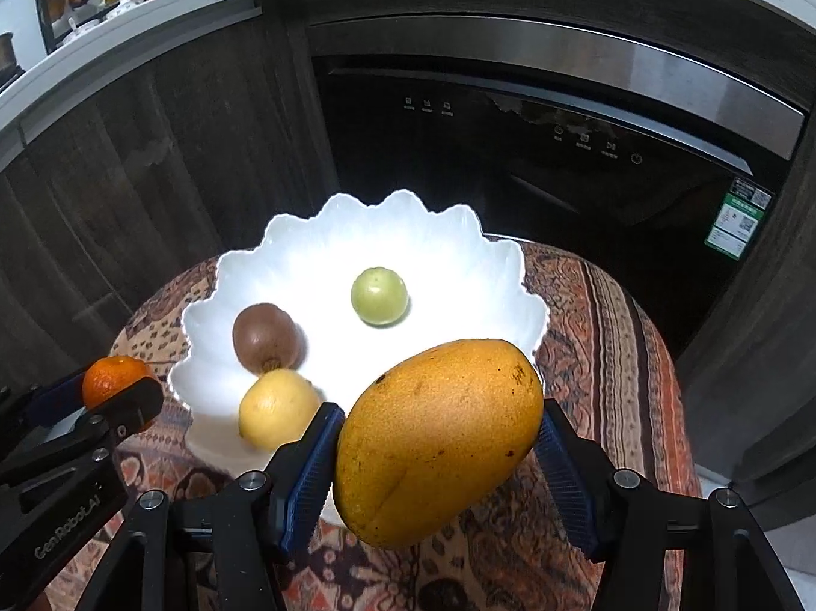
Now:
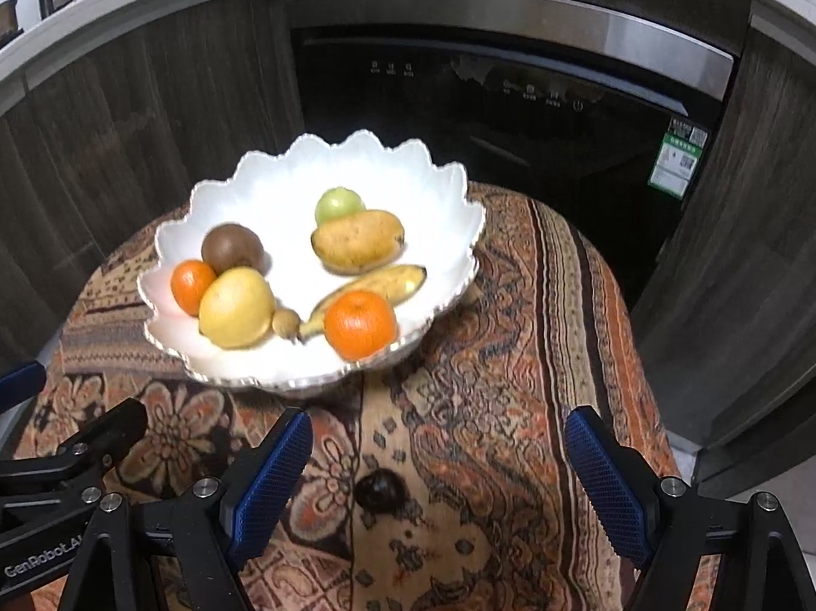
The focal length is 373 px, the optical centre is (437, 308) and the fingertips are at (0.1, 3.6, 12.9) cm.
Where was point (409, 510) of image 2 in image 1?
out of view
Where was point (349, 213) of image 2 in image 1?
[389, 300]
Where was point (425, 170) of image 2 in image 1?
[475, 241]
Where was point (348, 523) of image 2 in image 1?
out of view
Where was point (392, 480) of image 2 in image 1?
[454, 589]
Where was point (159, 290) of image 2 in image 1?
[192, 388]
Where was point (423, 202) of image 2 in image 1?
[473, 279]
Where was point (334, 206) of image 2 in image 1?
[372, 292]
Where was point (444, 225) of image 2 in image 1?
[498, 313]
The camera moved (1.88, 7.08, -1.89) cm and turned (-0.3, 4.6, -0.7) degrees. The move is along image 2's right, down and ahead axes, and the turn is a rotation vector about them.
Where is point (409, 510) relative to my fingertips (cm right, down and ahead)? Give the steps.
Same point in image 1: out of view, so can't triangulate
Depth by eye ≈ 19.8 cm
Right of the camera ≈ -1.6 cm
Down from the camera ≈ 12.0 cm
From the fingertips = (right, down, depth) − fingertips = (-1.6, 12.0, 19.8) − (0.1, 3.6, 12.9) = (-1.7, 8.4, 6.9) cm
Between the fingers? no
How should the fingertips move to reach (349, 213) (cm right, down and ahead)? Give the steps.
Same point in image 1: (389, 300)
Lens distortion: small
Corrected for the turn = (389, 300) rotated by (0.3, -4.6, 0.7) degrees = (358, 297)
Parallax in y = 297 − 213 = 84 px
Pixels from centre = 297 − 308 = -11 px
Depth = (focal length × move down − pixels from centre × move ahead) ÷ parallax = (373 × 7.08 − (-11) × (-1.89)) ÷ 84 = (2640.84 − 20.79) ÷ 84 = 2620.05 ÷ 84 = 31.2 cm
Right of the camera ≈ -7.7 cm
Down from the camera ≈ -8.3 cm
From the fingertips = (right, down, depth) − fingertips = (-7.7, -8.3, 31.2) − (0.1, 3.6, 12.9) = (-7.8, -11.9, 18.3) cm
Between the fingers? no
